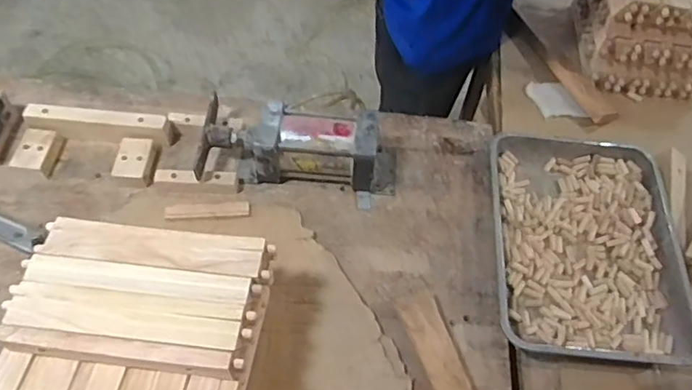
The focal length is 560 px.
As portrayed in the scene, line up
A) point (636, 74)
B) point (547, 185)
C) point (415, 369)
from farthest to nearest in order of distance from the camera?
point (636, 74) > point (547, 185) > point (415, 369)

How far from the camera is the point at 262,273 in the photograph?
2.166 ft

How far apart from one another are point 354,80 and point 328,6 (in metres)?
0.605

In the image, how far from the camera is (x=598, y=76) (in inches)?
42.37

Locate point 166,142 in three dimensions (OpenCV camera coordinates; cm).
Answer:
(-29.5, -8.5, 93.9)

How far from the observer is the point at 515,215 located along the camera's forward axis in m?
0.891

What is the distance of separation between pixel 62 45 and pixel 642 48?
2.064 meters

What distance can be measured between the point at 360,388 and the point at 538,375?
258 mm

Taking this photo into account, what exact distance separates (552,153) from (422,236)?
0.305m

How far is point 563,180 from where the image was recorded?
3.124 ft

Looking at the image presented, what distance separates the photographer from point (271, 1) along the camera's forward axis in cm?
250.4

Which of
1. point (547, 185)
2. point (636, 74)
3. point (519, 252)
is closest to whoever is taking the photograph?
point (519, 252)

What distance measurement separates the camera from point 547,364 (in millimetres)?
778

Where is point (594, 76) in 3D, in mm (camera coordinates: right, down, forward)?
(489, -232, 1084)

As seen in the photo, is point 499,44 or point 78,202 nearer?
point 78,202

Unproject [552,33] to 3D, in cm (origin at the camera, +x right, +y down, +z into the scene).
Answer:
(46.2, -36.0, 124.2)

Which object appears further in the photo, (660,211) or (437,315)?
(660,211)

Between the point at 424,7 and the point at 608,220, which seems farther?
the point at 424,7

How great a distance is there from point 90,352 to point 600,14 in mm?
1001

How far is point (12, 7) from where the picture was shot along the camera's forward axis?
7.687 feet

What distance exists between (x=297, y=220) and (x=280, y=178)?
7.6 centimetres

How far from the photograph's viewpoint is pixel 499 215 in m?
0.874

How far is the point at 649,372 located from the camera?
2.503 ft
